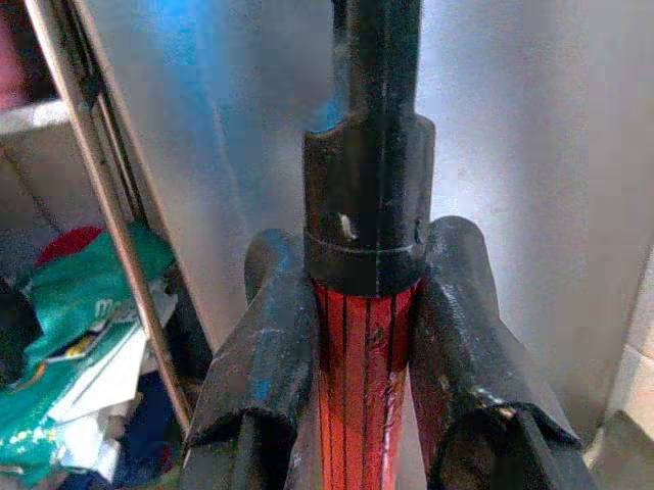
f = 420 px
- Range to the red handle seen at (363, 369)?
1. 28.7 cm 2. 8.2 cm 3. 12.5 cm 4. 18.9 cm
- 2. 8.2 cm
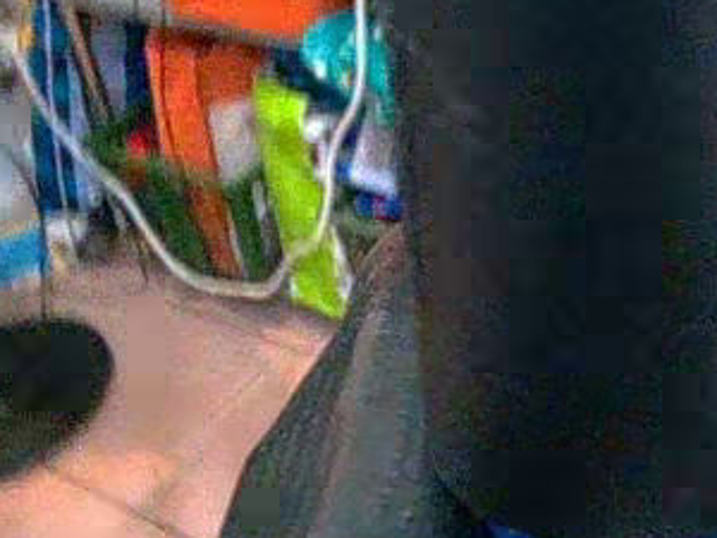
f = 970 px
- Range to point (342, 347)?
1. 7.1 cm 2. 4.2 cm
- 1. 7.1 cm
